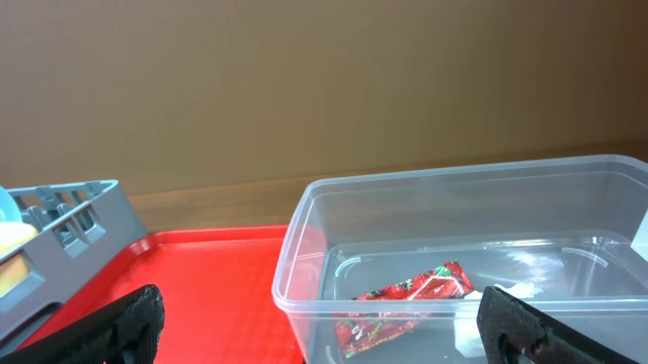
Which is the closer of the two, the spot at (375,88) or the spot at (393,320)?
Closer: the spot at (393,320)
At what distance from the camera does the spot at (288,188) appear?
Somewhere near 60.5 cm.
Pick the nearer of the spot at (379,95) and the spot at (248,305).
The spot at (248,305) is nearer.
Tell me: the spot at (552,277) or the spot at (594,97), which is nearer the camera?
The spot at (552,277) is nearer.
Can you estimate how far the spot at (552,277) is from the spot at (375,88)?
It comes to 37.6 cm.
How far do you reckon the spot at (393,320) is from the spot at (288,188)?
It's about 42.4 cm.
Calculate the distance from the spot at (379,95) to the spot at (248,305).
I get 39.7 cm.
